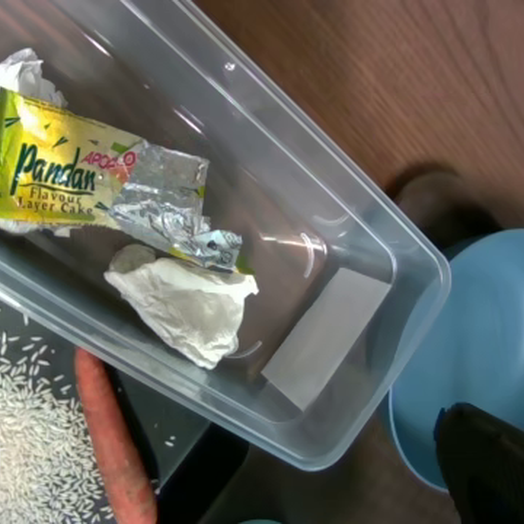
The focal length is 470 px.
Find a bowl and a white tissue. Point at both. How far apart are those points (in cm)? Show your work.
Bowl: at (502, 358), depth ≈ 40.5 cm
White tissue: at (185, 297), depth ≈ 26.2 cm
Difference across the image ≈ 27.3 cm
Depth difference = 40.5 − 26.2 = 14.3 cm
Straight-line distance = √(difference across the image² + depth difference²) = √(27.3² + 14.3²) = 30.8 cm
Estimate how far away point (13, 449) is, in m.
0.280
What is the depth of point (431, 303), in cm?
24.8
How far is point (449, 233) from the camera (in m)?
0.371
